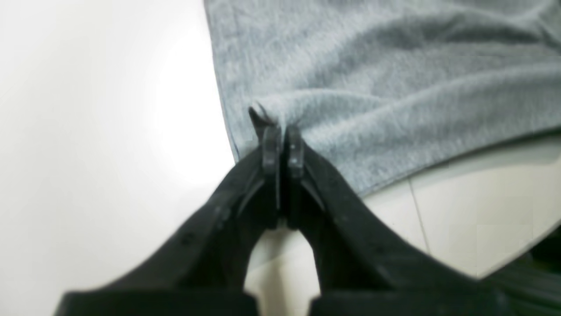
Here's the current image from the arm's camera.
Input: Calculate the distance from the point at [14, 267] to the point at [20, 217]. Report lengths in centimeters.
Output: 3.0 centimeters
Input: If you stretched a string from the point at [299, 179] straight to the point at [119, 36], how long would it be? Report lengths in centimeters.
Output: 17.9 centimeters
Input: does the camera sit more than 5 centimeters from the point at [299, 179]
Output: yes
